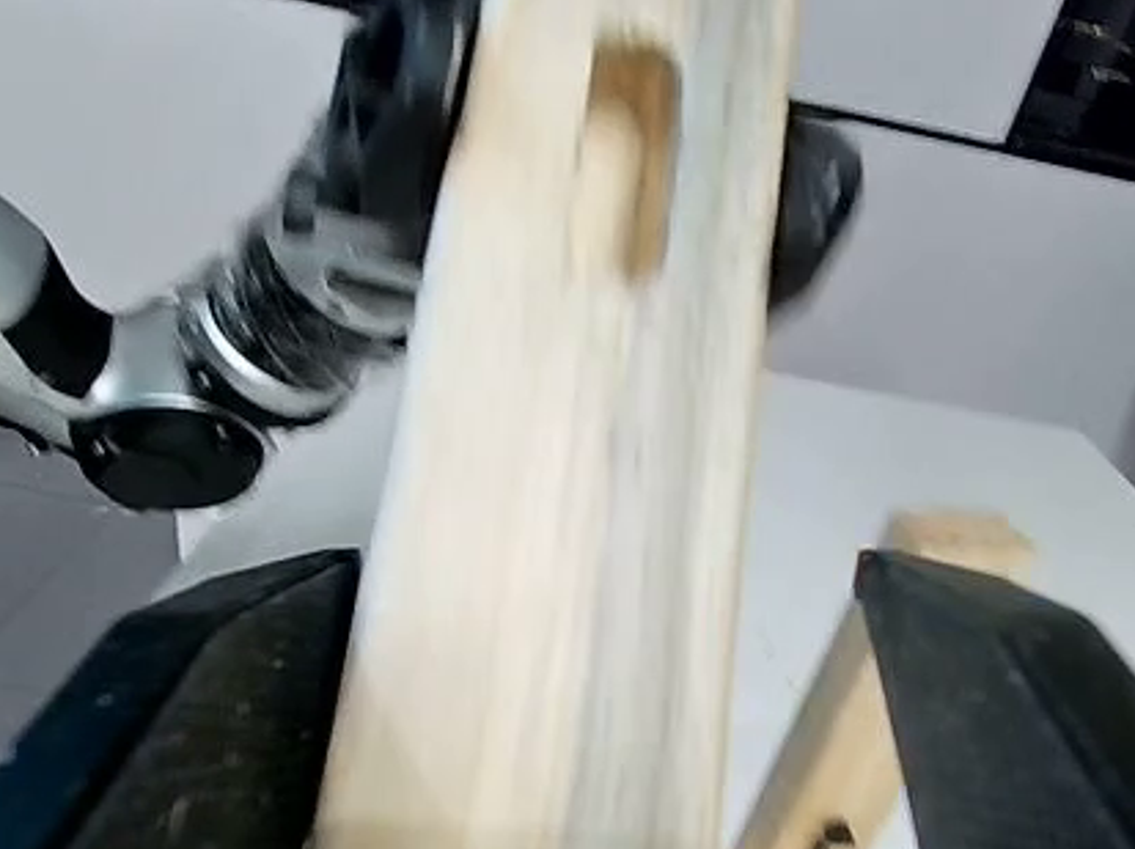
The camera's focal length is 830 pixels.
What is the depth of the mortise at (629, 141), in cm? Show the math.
Actual size ≈ 2.8 cm
Endpoints: (613, 274), (642, 42)
Size in the image = √((642 - 613)² + (274 - 42)²) = 234 px
Depth = focal length × actual size / size in the image = 830 × 2.8 / 234 = 9.9 cm
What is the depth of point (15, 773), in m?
0.057
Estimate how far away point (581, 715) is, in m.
0.081
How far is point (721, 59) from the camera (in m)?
0.102
